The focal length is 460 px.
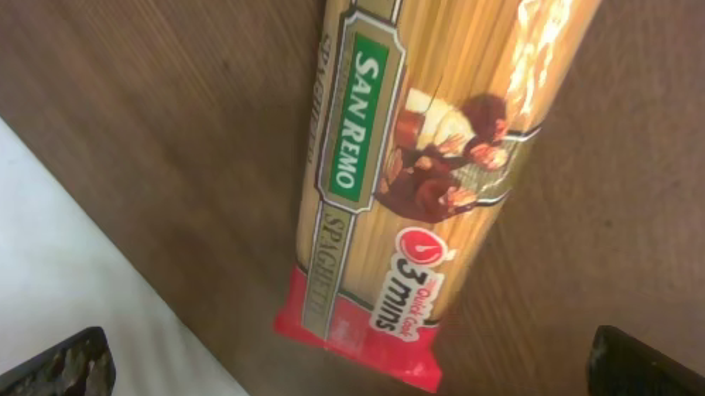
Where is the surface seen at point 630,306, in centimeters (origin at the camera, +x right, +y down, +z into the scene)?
(13.3, 5.1, 21.8)

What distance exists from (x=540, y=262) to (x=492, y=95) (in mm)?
111

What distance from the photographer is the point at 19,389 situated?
6.8 cm

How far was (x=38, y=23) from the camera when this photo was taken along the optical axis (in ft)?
0.690

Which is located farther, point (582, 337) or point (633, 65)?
point (582, 337)

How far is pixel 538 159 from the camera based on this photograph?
183mm

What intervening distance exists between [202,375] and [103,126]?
0.696ft

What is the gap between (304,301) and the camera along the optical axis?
9.41 inches

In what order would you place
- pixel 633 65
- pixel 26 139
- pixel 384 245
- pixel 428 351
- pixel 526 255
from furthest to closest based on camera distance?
pixel 26 139 → pixel 428 351 → pixel 526 255 → pixel 384 245 → pixel 633 65

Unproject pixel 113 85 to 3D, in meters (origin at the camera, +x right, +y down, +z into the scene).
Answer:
(-0.117, -0.055, 0.221)

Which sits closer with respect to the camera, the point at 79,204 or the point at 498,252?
the point at 498,252

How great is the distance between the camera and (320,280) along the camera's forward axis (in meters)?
0.221

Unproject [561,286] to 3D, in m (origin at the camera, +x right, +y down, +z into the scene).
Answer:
(0.101, 0.043, 0.222)

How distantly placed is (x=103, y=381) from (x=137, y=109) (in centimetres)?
17.2

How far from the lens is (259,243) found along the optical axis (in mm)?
266

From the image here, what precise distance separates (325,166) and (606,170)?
11.0 cm

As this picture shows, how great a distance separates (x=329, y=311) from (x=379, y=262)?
0.052m

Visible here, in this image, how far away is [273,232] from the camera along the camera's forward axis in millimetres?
256

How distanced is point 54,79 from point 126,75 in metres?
0.047

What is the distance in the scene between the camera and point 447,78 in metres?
0.135

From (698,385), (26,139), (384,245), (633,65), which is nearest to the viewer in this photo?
(698,385)

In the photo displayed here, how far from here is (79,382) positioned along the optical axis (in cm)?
7.8

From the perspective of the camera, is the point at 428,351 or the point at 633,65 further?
the point at 428,351
